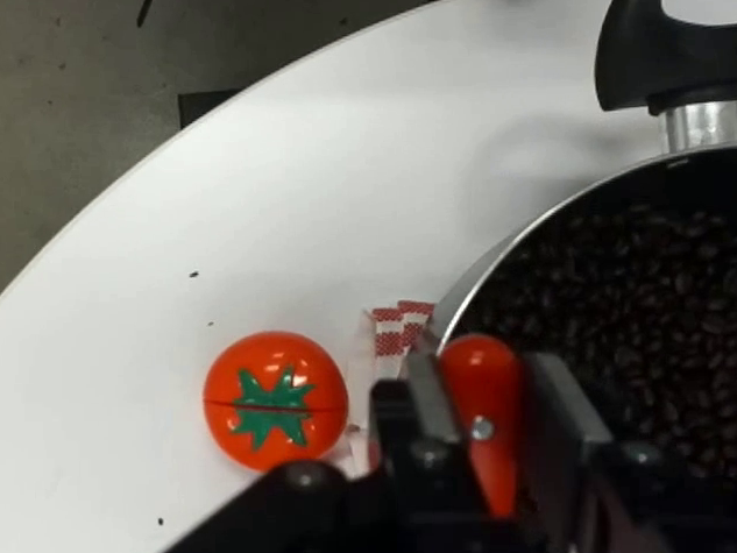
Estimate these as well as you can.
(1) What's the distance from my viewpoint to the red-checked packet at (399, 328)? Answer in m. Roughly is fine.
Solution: 0.38 m.
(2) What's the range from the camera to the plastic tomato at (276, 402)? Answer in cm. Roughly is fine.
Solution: 34 cm.
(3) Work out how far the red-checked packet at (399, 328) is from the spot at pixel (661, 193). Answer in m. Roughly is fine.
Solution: 0.12 m.
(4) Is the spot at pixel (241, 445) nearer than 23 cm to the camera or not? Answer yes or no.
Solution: No.
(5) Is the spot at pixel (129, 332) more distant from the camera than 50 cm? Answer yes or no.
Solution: No.
